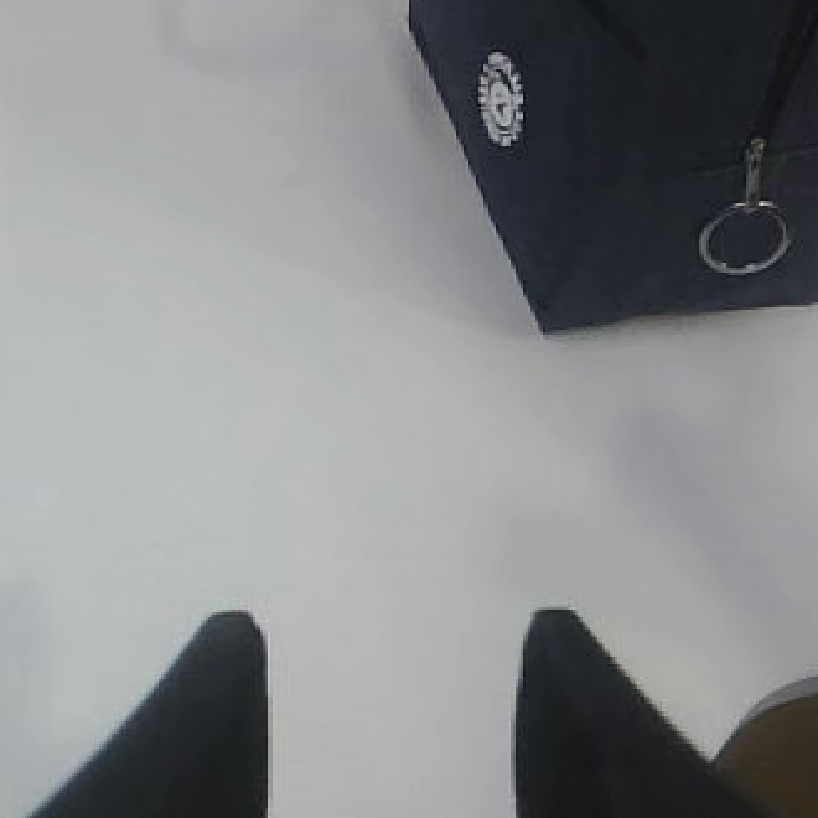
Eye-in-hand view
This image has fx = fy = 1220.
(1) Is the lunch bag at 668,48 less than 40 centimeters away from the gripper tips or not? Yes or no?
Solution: yes
